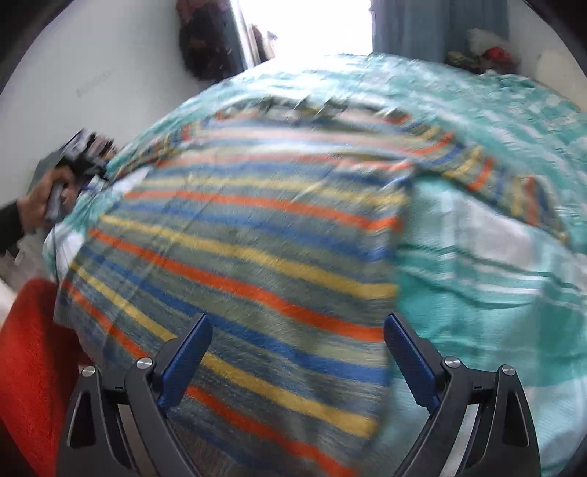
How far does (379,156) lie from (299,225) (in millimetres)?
134

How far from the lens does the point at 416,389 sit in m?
0.065

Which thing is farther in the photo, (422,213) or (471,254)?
(422,213)

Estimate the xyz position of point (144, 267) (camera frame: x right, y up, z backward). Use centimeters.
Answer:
(-13.5, -1.4, -16.8)

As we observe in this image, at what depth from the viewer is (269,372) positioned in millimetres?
114

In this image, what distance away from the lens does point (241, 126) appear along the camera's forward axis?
33.7 centimetres

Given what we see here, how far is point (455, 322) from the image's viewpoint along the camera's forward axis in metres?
0.104

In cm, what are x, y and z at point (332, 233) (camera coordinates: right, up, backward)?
(2.6, 1.3, -15.7)

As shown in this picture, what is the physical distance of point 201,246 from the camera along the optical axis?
17.0 centimetres

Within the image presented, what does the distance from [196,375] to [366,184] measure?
0.655 feet

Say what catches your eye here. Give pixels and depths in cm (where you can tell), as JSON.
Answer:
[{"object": "red cloth", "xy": [33, 360]}, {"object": "striped knit sweater", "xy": [257, 239], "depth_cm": 16.4}]

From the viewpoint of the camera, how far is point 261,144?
27.4 centimetres

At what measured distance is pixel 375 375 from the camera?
3.98 inches

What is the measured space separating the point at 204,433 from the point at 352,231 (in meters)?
0.166

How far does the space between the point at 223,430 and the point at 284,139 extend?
317 mm

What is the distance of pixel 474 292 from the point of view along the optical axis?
11.1 centimetres

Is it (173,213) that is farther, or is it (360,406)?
(173,213)
